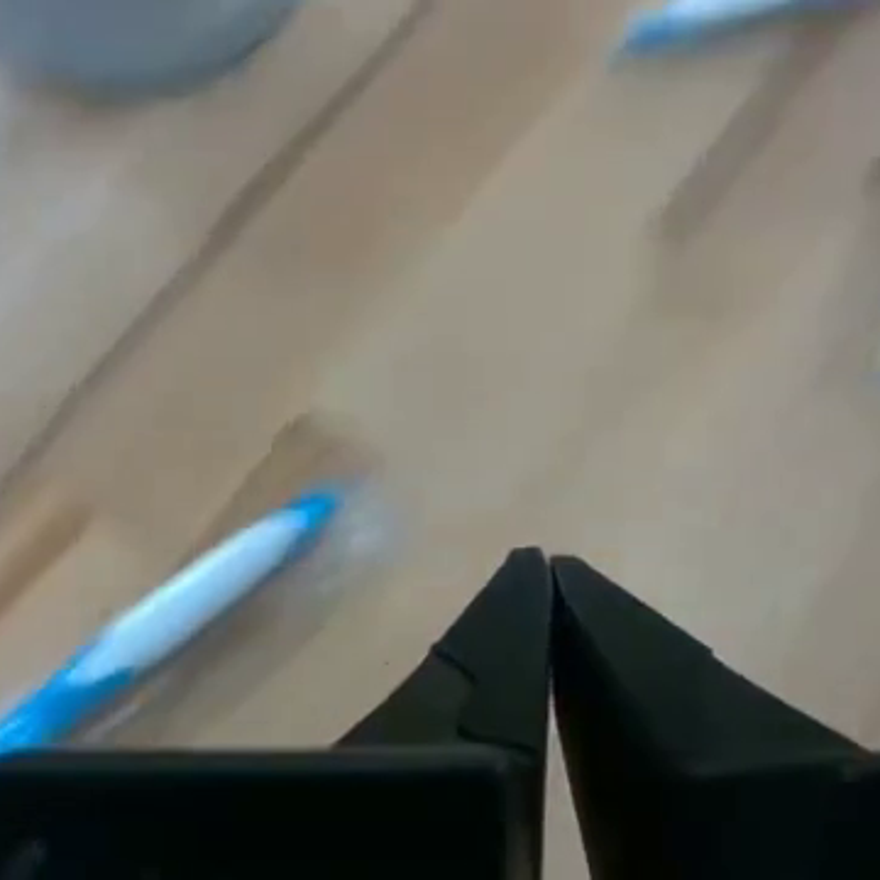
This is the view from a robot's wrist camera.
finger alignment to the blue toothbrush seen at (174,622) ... 79 mm left, 45 mm down
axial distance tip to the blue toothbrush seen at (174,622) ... 61 mm
